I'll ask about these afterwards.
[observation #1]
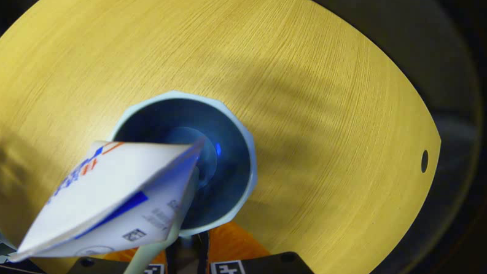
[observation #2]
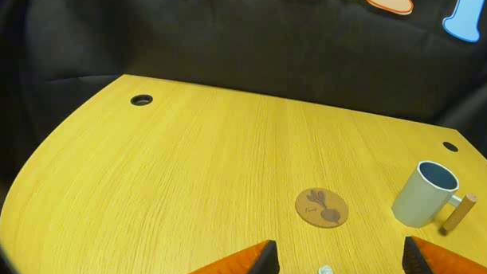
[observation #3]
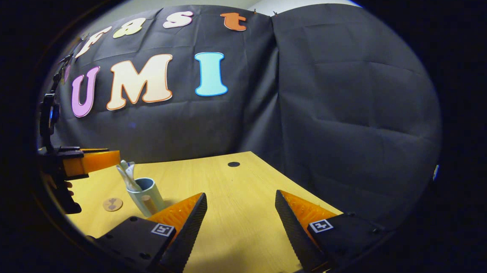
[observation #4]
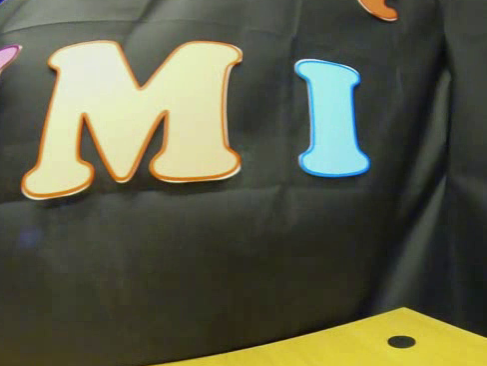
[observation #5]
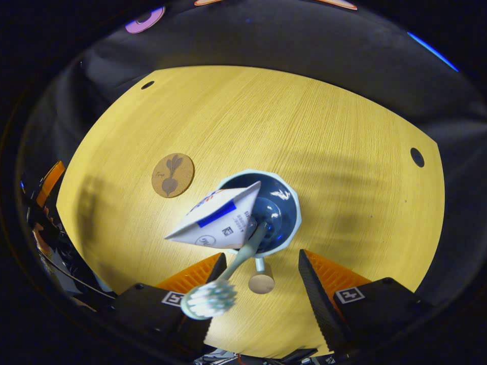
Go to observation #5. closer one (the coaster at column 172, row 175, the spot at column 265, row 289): spot at column 265, row 289
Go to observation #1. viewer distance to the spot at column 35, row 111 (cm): 15
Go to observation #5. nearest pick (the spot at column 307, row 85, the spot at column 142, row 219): spot at column 142, row 219
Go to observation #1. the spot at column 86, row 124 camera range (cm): 17
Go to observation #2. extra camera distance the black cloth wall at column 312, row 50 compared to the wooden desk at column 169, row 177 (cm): 21
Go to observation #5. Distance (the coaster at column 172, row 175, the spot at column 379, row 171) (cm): 35
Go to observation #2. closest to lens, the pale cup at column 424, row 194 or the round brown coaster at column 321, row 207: pale cup
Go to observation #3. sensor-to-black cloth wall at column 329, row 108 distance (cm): 58
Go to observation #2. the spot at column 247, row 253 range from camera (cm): 13
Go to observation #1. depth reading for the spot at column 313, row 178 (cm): 22
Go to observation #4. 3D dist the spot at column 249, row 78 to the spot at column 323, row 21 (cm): 27
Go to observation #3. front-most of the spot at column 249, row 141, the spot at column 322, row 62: spot at column 322, row 62
